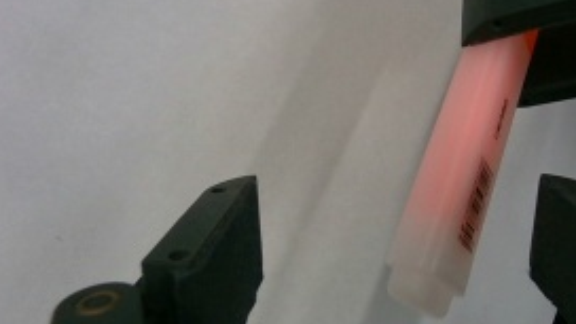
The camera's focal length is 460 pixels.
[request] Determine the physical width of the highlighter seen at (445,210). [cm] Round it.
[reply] roughly 2 cm
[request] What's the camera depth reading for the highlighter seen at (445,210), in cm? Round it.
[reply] roughly 11 cm
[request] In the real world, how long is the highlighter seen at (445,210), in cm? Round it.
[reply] roughly 7 cm
